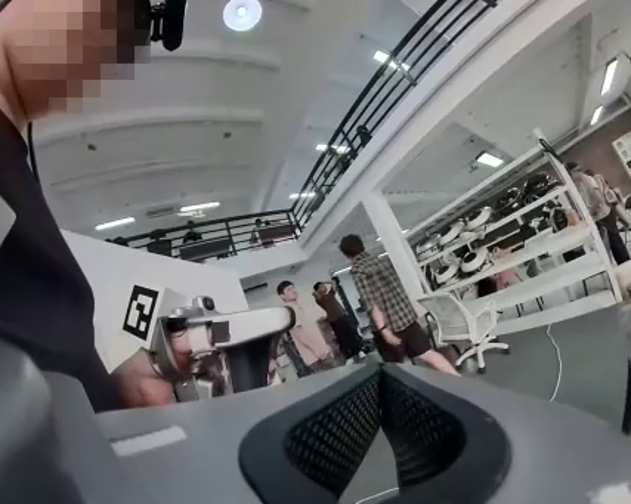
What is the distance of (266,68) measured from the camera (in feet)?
13.991

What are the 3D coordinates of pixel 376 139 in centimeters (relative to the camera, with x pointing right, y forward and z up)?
(71.0, 257.6, 144.1)

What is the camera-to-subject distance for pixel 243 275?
4.632m

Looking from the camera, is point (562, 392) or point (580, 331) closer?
point (562, 392)

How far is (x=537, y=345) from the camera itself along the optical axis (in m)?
1.212

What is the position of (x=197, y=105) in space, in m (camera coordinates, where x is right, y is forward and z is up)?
(-2.894, 4.586, 3.263)

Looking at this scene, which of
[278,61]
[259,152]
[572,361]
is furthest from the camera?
[259,152]

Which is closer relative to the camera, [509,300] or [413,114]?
[509,300]

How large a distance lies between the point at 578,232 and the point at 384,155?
92.87 inches

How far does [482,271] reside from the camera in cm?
200.5

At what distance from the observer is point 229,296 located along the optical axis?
2.880 metres

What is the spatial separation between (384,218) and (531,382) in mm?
2496

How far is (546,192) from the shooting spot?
1.316 meters

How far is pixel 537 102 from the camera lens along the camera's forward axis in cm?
193.4

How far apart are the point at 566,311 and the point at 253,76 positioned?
6835 millimetres

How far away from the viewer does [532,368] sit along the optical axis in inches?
40.46

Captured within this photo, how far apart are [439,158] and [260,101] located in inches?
176.34

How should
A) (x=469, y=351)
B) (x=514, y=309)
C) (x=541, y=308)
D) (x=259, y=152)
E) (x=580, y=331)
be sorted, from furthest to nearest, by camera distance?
1. (x=259, y=152)
2. (x=514, y=309)
3. (x=541, y=308)
4. (x=469, y=351)
5. (x=580, y=331)

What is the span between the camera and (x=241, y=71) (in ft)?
13.663

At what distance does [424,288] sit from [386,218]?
1.106 meters

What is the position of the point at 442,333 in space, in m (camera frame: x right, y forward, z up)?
(1.194, 1.837, -0.812)

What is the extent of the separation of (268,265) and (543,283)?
186.37 inches

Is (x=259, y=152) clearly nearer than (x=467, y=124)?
No
